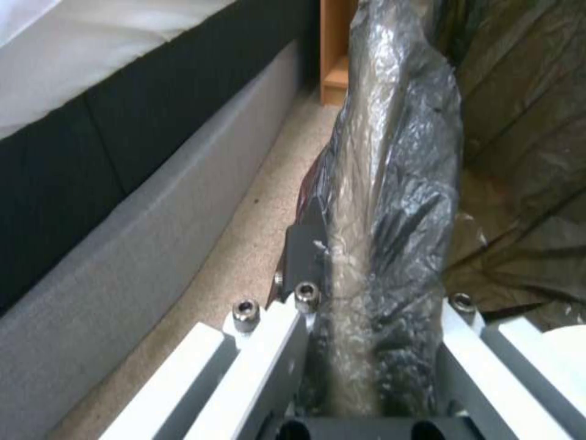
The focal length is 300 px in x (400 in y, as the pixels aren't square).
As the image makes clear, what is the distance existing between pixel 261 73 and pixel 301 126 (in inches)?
9.95

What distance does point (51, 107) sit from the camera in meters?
0.320

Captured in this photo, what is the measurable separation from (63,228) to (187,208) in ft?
0.621

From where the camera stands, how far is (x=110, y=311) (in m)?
0.443

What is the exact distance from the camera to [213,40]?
1.706 feet

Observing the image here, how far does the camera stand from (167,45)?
17.19 inches

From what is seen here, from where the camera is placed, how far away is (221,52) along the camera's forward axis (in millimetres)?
546

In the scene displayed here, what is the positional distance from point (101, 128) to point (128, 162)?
0.058 m

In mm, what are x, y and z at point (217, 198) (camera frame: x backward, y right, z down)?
(-613, -154, -35)

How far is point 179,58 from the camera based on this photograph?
46.3 cm

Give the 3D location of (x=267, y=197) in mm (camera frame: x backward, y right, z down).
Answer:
(-737, -61, -46)

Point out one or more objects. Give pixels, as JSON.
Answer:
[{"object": "dark bag", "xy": [391, 184]}]

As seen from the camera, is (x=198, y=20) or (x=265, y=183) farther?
(x=265, y=183)

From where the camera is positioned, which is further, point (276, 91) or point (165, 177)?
point (276, 91)

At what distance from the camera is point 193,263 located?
587 millimetres

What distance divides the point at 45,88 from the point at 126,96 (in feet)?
0.374

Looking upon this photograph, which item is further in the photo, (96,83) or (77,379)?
(77,379)

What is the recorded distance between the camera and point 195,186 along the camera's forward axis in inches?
21.14
